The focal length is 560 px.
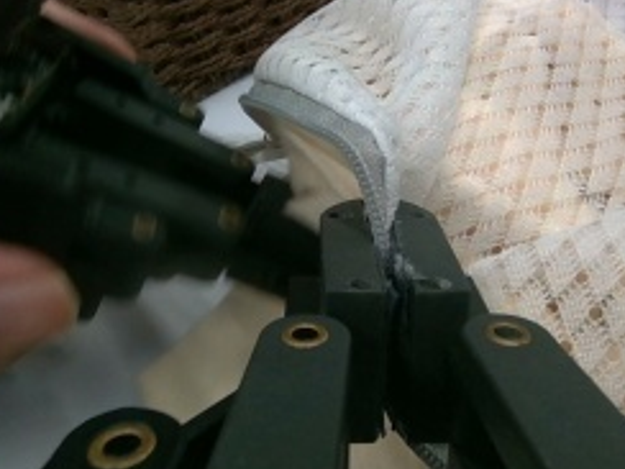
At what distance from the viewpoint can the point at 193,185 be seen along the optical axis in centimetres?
14.6

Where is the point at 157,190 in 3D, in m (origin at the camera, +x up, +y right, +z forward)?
(0.010, -0.034, 0.126)

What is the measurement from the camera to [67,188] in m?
0.110

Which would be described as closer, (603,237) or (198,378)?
(603,237)

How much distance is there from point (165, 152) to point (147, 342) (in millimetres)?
83

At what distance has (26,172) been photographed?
0.107m

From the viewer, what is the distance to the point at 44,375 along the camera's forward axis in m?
0.196

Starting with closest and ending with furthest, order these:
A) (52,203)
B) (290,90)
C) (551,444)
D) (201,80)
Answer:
1. (551,444)
2. (52,203)
3. (290,90)
4. (201,80)

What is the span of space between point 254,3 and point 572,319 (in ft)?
0.825

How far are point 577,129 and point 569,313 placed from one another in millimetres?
71

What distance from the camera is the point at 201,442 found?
6.2 centimetres

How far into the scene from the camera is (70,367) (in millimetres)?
197

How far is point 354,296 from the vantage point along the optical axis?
0.261 ft

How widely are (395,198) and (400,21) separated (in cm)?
6.2

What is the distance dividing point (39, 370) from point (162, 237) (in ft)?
0.358

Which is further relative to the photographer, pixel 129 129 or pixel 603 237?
pixel 129 129

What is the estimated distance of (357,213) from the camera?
0.360 ft

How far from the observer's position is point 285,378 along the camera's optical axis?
2.54 inches

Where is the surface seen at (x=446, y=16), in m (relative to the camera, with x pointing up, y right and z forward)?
(0.058, 0.036, 0.146)

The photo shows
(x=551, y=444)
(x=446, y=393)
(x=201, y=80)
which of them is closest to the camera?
(x=551, y=444)

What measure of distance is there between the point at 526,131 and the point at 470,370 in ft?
0.351

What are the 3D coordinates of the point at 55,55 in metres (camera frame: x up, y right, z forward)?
(0.042, -0.061, 0.134)

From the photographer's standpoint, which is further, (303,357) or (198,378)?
(198,378)
